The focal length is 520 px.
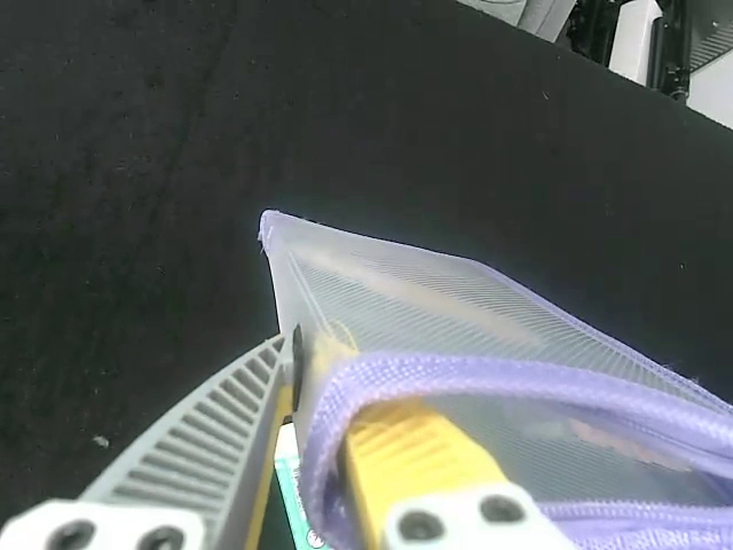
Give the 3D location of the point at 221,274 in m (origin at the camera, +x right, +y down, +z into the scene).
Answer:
(-0.068, 0.003, 0.268)

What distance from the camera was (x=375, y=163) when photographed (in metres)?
0.297

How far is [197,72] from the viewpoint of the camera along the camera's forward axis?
282mm

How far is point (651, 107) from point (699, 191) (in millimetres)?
64

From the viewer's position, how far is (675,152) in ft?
1.126

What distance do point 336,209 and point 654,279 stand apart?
8.01 inches

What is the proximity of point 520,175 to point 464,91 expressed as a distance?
62mm

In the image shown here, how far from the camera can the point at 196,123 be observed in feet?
0.912

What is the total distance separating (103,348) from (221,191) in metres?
0.097

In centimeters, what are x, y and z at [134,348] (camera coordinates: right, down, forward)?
(-10.6, 3.9, 25.4)

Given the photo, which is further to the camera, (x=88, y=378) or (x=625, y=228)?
(x=625, y=228)

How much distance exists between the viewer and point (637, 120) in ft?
1.117

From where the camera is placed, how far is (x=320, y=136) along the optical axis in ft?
0.959

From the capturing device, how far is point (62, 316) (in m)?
0.249

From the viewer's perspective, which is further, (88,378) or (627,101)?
(627,101)

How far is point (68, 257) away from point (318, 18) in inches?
7.45

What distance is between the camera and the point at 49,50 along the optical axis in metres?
0.268

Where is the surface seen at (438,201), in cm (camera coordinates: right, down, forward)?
(4.9, -3.9, 30.1)

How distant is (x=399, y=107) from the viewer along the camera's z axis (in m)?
0.306

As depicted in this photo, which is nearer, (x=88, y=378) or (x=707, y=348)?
(x=88, y=378)

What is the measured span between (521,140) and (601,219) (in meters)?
0.070
